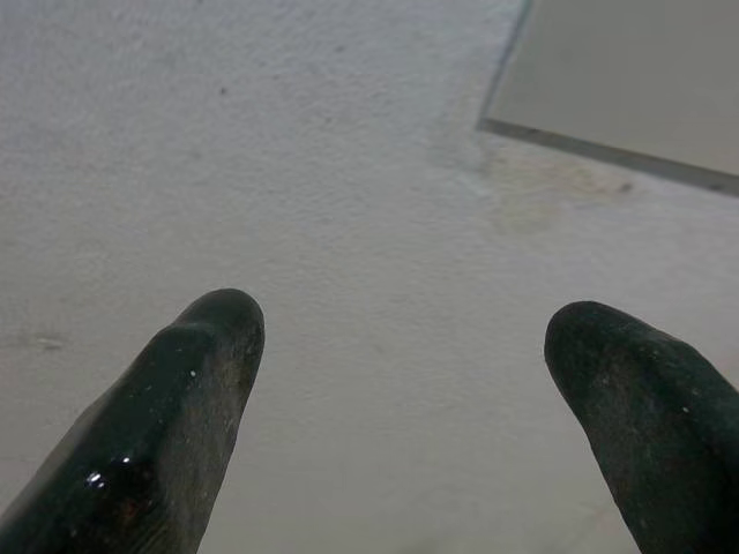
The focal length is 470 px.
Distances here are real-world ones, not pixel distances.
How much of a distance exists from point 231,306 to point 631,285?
263 millimetres

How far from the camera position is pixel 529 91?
0.198 metres

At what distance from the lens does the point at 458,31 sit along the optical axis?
18.1 cm

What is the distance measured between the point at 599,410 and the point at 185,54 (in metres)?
0.177

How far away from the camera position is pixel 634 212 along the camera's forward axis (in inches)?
9.73

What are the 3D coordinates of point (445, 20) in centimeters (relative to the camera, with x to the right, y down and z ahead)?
(2.7, -9.9, 17.8)

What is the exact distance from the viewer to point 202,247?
0.731 ft

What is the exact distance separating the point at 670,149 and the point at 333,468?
29.8 cm

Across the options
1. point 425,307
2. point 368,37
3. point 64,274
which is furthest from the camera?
point 425,307

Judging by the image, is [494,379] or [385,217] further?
[494,379]

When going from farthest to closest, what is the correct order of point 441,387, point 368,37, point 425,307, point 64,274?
1. point 441,387
2. point 425,307
3. point 64,274
4. point 368,37

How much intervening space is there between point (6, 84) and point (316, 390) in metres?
0.214

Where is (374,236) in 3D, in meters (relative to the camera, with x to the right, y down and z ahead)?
(0.000, -0.021, 0.233)

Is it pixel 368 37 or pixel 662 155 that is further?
pixel 662 155

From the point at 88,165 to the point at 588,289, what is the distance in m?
0.264

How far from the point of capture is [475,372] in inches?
12.18

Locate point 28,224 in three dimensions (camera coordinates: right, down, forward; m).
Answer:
(-0.151, -0.024, 0.203)

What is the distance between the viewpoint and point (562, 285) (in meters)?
0.273

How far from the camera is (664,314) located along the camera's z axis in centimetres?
30.2

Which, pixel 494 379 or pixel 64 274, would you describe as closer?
pixel 64 274

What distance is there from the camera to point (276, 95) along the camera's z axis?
0.186 meters

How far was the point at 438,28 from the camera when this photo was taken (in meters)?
0.179

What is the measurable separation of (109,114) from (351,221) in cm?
10.9
